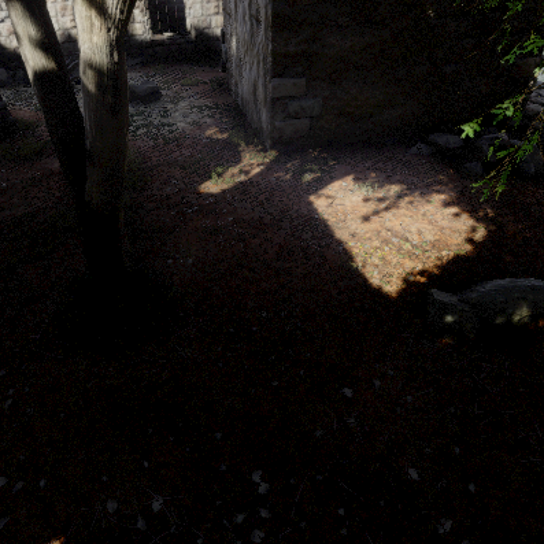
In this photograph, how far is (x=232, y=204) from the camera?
783cm

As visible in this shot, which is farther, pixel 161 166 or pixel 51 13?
pixel 51 13

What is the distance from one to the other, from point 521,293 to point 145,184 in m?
6.60

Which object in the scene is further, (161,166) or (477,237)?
(161,166)

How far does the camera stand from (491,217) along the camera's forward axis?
24.4 ft

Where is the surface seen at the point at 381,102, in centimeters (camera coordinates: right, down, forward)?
(230, -367, 962)

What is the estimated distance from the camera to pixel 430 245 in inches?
264

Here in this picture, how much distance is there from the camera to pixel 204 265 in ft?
21.1

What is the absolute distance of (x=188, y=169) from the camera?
8.93m

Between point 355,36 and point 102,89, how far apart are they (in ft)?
21.8

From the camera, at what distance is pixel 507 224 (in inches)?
286

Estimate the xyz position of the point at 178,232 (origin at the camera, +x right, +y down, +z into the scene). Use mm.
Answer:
(-1571, -682, 7151)

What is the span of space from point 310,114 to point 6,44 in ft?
47.2

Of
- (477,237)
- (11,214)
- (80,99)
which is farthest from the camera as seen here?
(80,99)

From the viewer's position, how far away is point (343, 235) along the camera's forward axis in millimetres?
7029

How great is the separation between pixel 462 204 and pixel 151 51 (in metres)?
15.3

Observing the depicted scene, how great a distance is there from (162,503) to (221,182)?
6.12 meters

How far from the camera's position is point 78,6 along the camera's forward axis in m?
3.08

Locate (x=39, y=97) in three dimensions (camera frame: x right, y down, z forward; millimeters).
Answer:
(-2412, -1811, 4258)

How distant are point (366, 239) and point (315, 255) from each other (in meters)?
0.91

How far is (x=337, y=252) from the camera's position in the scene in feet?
21.8

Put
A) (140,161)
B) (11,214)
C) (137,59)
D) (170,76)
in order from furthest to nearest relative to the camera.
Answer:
1. (137,59)
2. (170,76)
3. (140,161)
4. (11,214)

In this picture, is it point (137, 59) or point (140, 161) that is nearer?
point (140, 161)
